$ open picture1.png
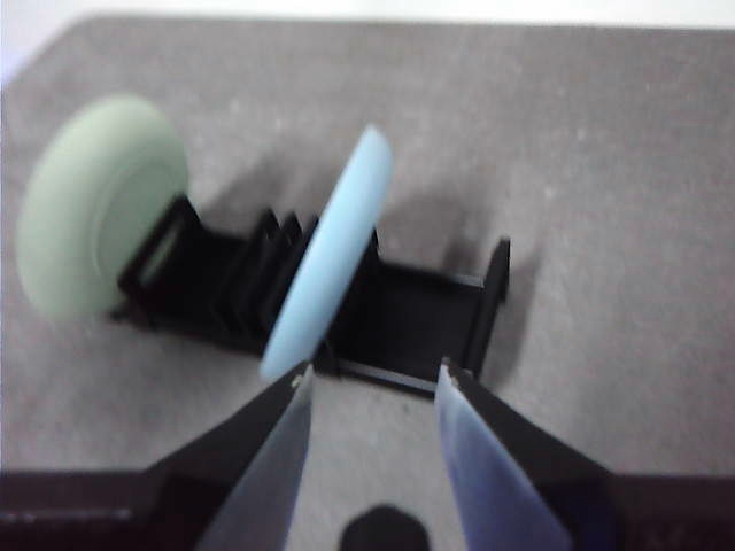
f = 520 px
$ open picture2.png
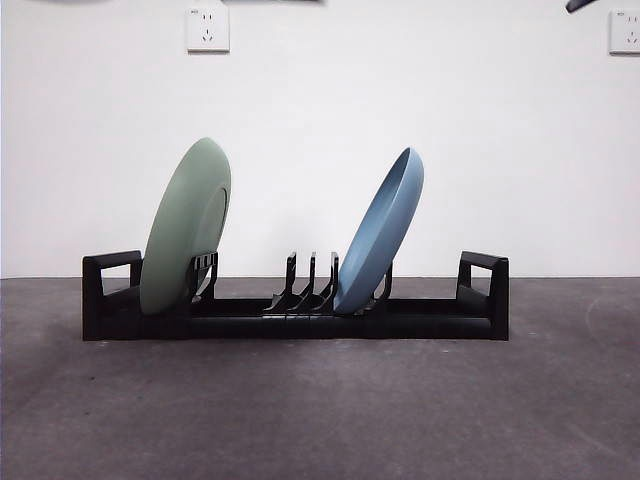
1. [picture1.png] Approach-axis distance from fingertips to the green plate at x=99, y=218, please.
26.2 centimeters
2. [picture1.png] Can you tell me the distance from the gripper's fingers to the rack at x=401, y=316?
31.9 centimeters
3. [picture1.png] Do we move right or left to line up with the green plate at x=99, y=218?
left
